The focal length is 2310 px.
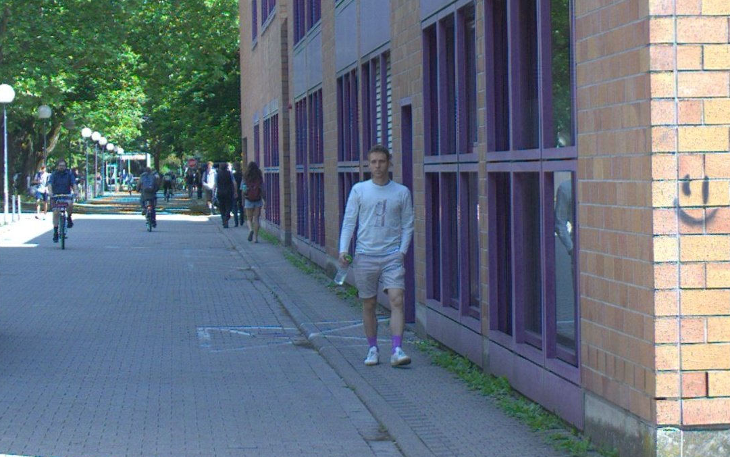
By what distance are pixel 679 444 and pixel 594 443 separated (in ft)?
6.67

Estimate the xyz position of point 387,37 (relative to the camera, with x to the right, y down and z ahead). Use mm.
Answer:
(256, -2108, 25777)

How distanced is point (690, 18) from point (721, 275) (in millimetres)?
1187

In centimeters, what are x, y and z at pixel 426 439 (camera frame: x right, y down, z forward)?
(36, 125, 1378)

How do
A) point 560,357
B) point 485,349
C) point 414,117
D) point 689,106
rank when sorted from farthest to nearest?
point 414,117
point 485,349
point 560,357
point 689,106

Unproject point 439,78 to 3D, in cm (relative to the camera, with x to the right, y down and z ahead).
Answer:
(66, -132, 2053)

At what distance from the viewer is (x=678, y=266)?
10758mm

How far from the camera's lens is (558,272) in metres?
15.7

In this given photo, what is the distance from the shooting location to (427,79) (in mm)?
21768

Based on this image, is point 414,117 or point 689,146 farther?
point 414,117

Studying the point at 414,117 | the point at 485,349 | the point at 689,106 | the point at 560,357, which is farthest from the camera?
the point at 414,117

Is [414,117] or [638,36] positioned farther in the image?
[414,117]

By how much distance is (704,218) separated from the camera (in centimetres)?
1077

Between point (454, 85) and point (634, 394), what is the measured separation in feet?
29.9

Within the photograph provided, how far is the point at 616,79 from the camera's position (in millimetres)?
11973

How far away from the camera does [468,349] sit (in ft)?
61.9

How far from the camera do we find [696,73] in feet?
35.2

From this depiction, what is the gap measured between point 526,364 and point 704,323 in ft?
15.6

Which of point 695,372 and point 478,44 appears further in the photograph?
point 478,44

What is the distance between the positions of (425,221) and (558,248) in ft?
10.7

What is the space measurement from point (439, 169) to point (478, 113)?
2.85 metres

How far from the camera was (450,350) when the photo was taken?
65.9 feet

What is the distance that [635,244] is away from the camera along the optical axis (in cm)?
1160
